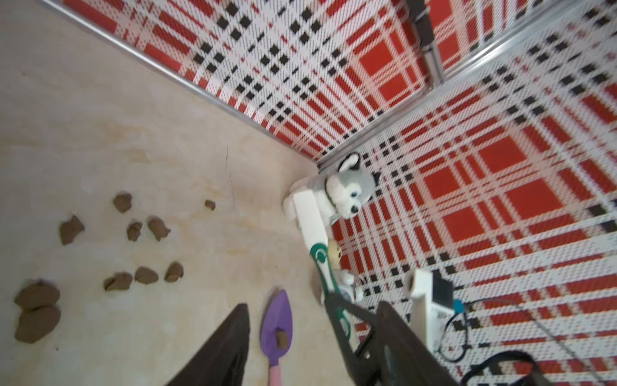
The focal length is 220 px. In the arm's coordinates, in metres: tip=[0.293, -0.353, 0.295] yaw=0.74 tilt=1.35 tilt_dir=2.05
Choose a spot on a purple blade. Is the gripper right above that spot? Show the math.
Purple blade: pixel (277, 319)
Where the gripper would land: (110, 370)
Offset right in the image ~ 0.213 m
Offset up in the image ~ 0.085 m
Image right, in the arm's axes = (cos(yaw), sin(yaw)) = (cos(0.74), sin(0.74)) = (0.738, 0.674)
Image up, in the arm's axes = (-sin(yaw), cos(yaw)) = (-0.674, 0.738)
Move = offset right * image right + offset up * image up = 0.213 * (0.738, 0.674) + 0.085 * (-0.674, 0.738) = (0.100, 0.206) m
Target = tip + move = (0.293, -0.353) + (0.100, 0.206) = (0.393, -0.147) m
Distance to move = sqrt(0.100**2 + 0.206**2) = 0.229 m
Lined up (within 0.02 m)? 0.229 >= 0.02, so no
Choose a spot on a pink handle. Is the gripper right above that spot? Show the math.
Pink handle: pixel (275, 370)
Where the gripper would land: (110, 370)
Offset right in the image ~ 0.219 m
Offset up in the image ~ 0.016 m
Image right, in the arm's axes = (cos(yaw), sin(yaw)) = (cos(0.74), sin(0.74)) = (0.738, 0.674)
Image up, in the arm's axes = (-sin(yaw), cos(yaw)) = (-0.674, 0.738)
Move = offset right * image right + offset up * image up = 0.219 * (0.738, 0.674) + 0.016 * (-0.674, 0.738) = (0.151, 0.159) m
Target = tip + move = (0.293, -0.353) + (0.151, 0.159) = (0.444, -0.194) m
Distance to move = sqrt(0.151**2 + 0.159**2) = 0.219 m
Lined up (within 0.02 m)? 0.219 >= 0.02, so no
